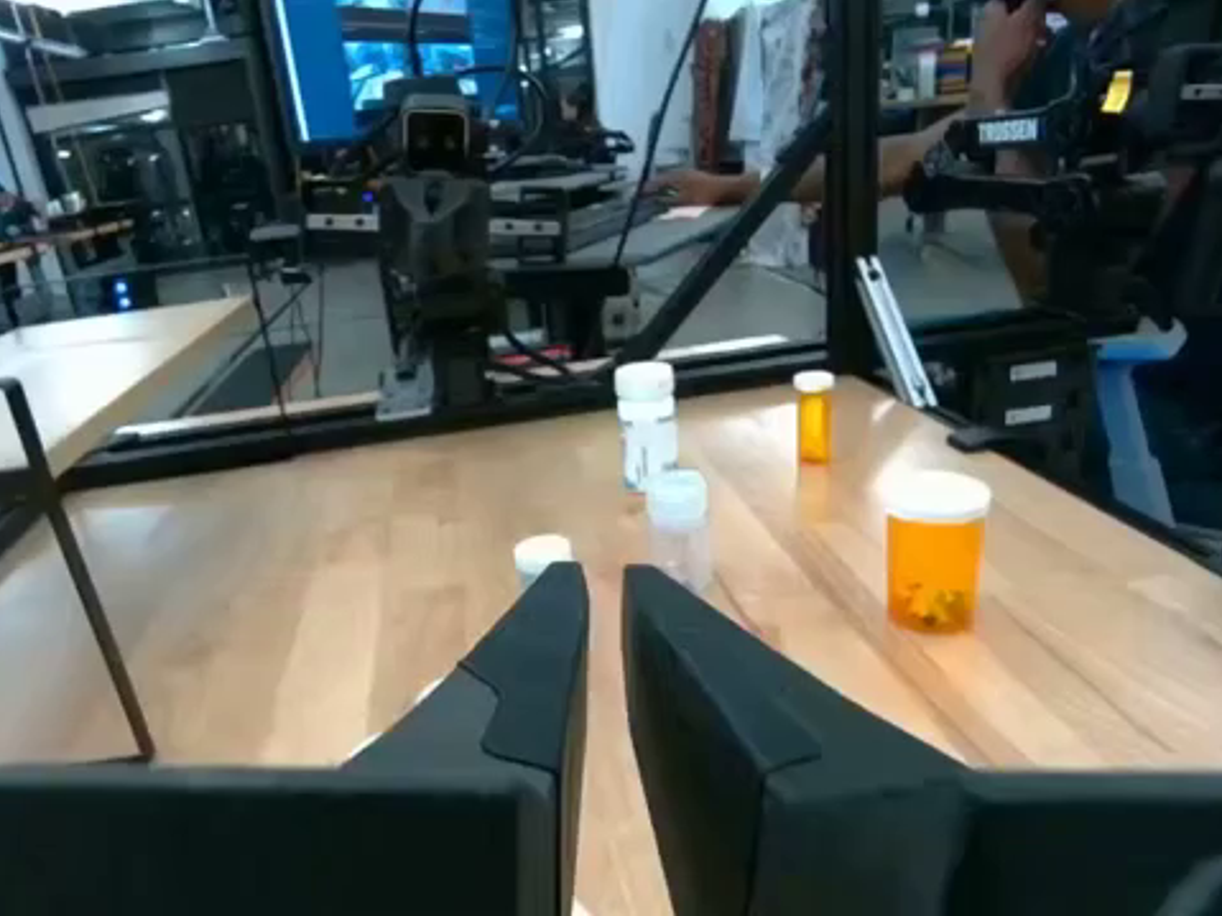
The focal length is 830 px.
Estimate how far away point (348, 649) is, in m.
0.438
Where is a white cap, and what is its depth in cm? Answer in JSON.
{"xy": [932, 496], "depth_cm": 37.5}
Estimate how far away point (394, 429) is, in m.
0.745
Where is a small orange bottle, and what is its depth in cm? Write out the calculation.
Pixel: (812, 384)
Edges: (813, 371), (813, 463)
Apparent size = 463 - 371 = 92 px
Real size ≈ 6.6 cm
Depth = focal length * real size / apparent size = 830 * 6.6 / 92 = 59.5 cm
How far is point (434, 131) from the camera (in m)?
0.559
